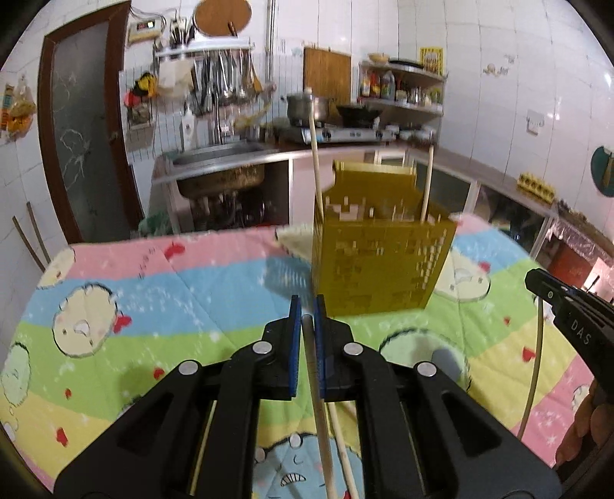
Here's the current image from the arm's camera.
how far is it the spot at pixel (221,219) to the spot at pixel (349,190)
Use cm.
124.9 cm
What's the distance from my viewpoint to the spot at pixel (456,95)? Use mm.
1375 mm
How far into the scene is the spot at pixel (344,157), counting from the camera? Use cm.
126.7 cm
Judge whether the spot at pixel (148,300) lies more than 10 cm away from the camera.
yes
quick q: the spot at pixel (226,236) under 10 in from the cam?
no
